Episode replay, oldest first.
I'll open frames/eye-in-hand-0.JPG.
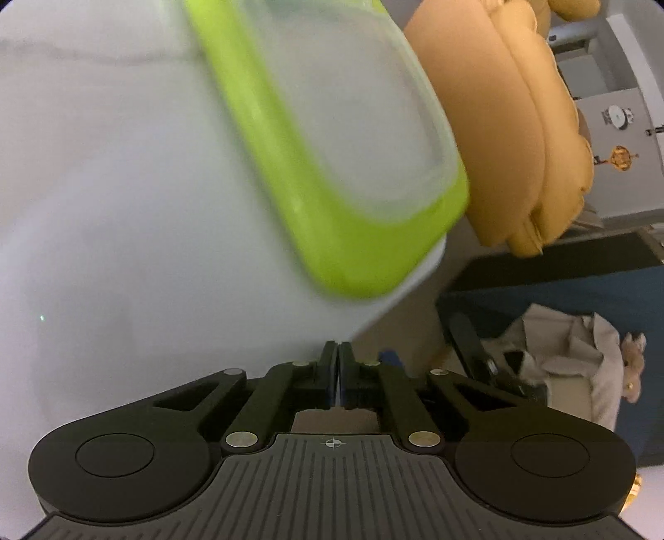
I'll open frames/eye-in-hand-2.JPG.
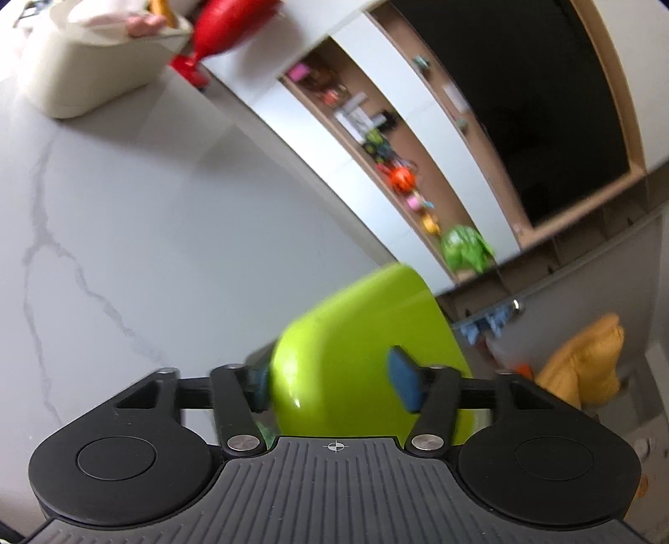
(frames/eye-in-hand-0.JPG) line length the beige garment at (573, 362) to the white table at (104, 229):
0.90m
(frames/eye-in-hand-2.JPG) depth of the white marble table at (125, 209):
0.25m
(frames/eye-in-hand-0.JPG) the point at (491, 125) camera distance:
0.41m
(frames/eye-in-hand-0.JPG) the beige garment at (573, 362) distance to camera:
0.59m
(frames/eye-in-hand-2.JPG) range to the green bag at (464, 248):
1.86m
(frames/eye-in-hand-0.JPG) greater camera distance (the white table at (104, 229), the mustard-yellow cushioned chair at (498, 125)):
the mustard-yellow cushioned chair
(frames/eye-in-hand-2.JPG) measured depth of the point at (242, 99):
1.33m
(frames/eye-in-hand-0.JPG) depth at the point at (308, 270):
0.16m
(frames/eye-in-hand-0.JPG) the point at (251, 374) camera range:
0.14m
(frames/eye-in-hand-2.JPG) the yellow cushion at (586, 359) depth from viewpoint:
0.87m
